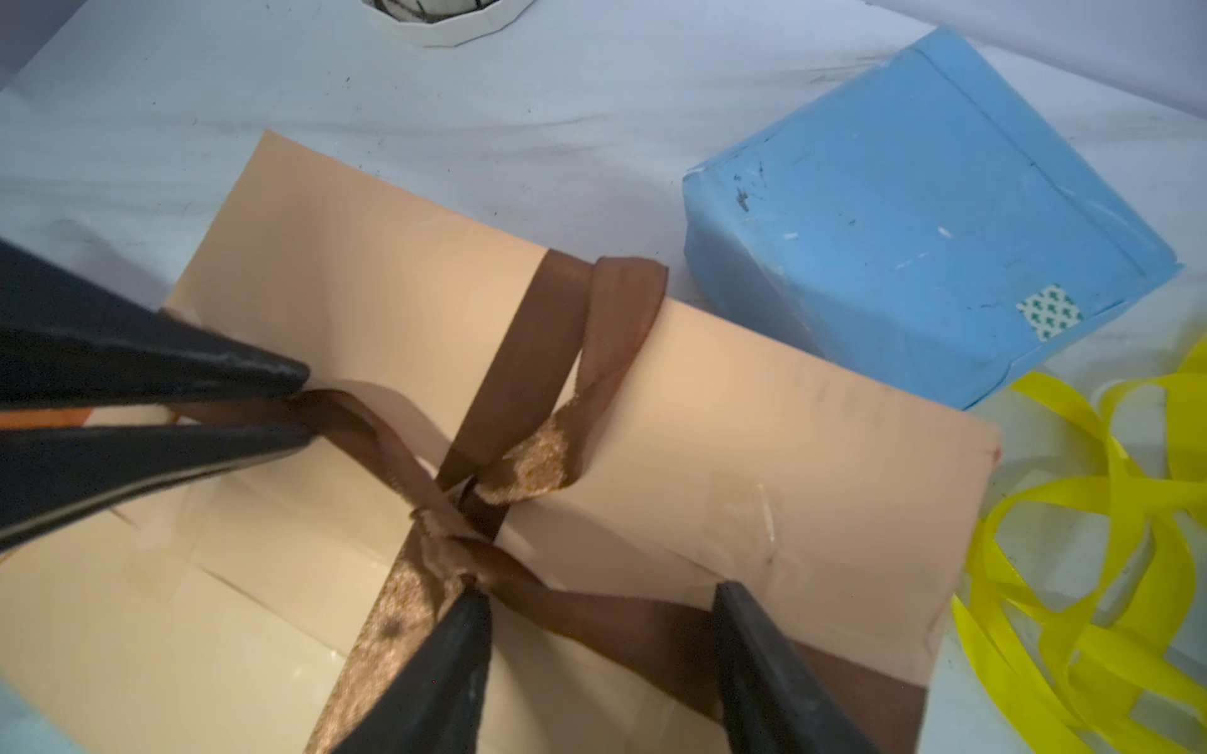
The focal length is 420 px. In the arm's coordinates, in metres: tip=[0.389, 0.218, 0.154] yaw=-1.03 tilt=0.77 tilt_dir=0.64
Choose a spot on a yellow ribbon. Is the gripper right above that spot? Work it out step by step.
Yellow ribbon: at (1097, 487)
Going straight down, the gripper lands at: (599, 607)
Error right in the image ≈ 0.223 m
Error up in the image ≈ 0.032 m
Image right, in the arm's axes = (cos(yaw), sin(yaw)) = (cos(-1.03), sin(-1.03)) = (0.515, -0.857)
Image up, in the arm's axes = (-sin(yaw), cos(yaw)) = (0.857, 0.515)
Move = error right × image right + error up × image up = 0.223 × (0.515, -0.857) + 0.032 × (0.857, 0.515) = (0.142, -0.175) m
Target = tip + move = (0.389, 0.218) + (0.142, -0.175) = (0.531, 0.043) m
Distance to move = √(0.142² + (-0.175)²) = 0.225 m
Lined up (within 0.02 m)? 0.225 ≥ 0.02, so no
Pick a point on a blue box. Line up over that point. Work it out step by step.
Blue box: at (914, 215)
Going straight down, the gripper lands at: (599, 607)
Error right in the image ≈ 0.122 m
Error up in the image ≈ 0.127 m
Image right, in the arm's axes = (cos(yaw), sin(yaw)) = (cos(-1.03), sin(-1.03)) = (0.515, -0.857)
Image up, in the arm's axes = (-sin(yaw), cos(yaw)) = (0.857, 0.515)
Move = error right × image right + error up × image up = 0.122 × (0.515, -0.857) + 0.127 × (0.857, 0.515) = (0.172, -0.039) m
Target = tip + move = (0.389, 0.218) + (0.172, -0.039) = (0.561, 0.179) m
Distance to move = √(0.172² + (-0.039)²) = 0.176 m
Already lined up (within 0.02 m)? 0.176 ≥ 0.02, so no
